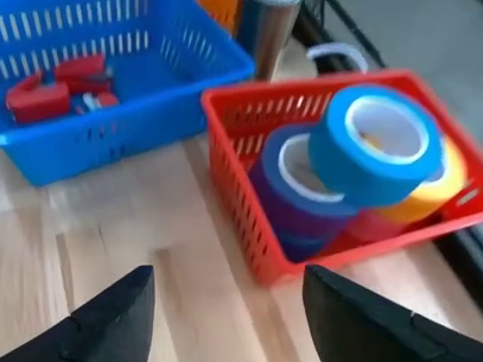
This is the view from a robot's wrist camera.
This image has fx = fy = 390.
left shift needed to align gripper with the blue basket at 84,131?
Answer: yes
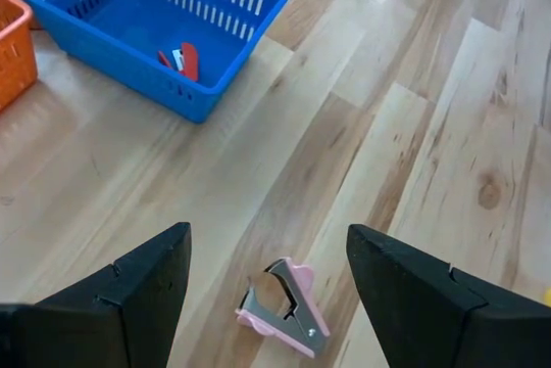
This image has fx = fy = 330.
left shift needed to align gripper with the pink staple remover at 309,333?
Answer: no
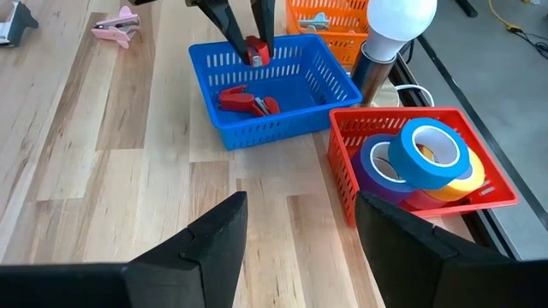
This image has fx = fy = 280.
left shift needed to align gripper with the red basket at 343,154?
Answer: no
